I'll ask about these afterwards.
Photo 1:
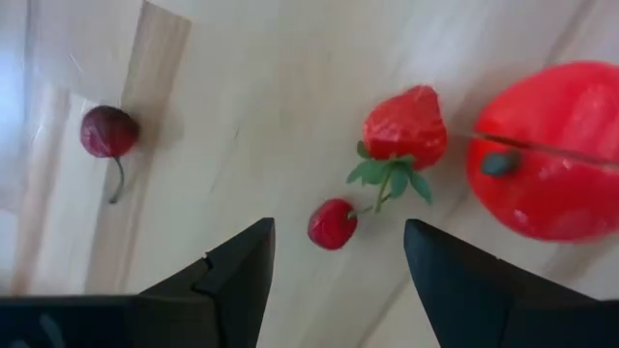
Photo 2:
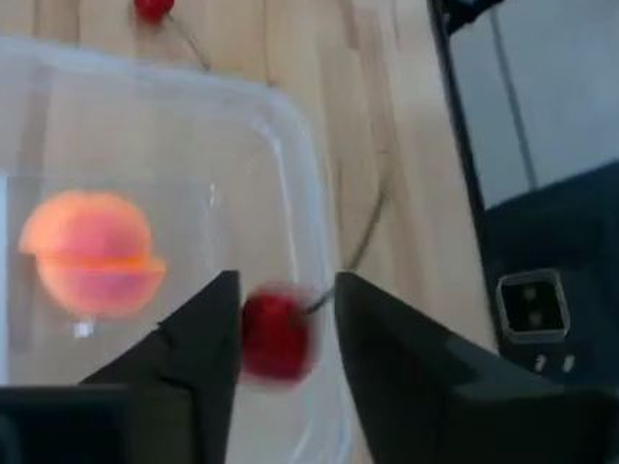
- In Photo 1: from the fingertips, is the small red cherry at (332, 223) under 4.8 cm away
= Yes.
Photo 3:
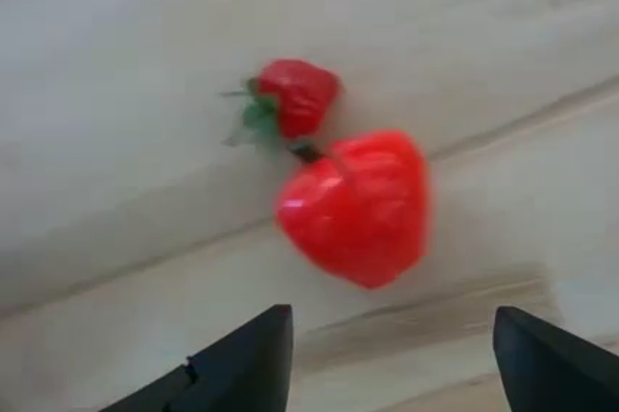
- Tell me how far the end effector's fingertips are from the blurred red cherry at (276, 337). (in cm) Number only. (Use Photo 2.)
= 1.2
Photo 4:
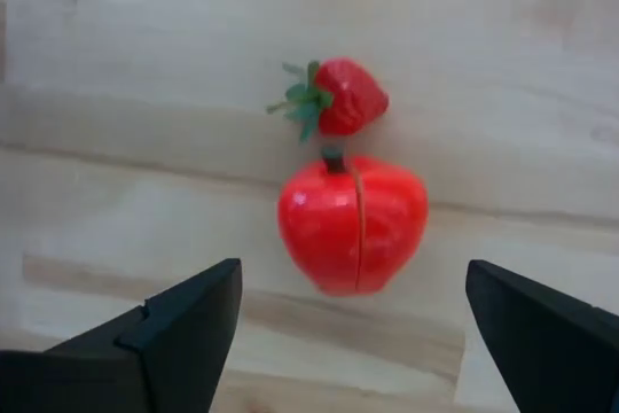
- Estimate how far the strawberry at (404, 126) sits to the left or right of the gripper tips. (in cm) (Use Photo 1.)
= 2.3 to the right
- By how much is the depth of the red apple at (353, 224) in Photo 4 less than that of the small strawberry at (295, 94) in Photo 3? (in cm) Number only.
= 5.1
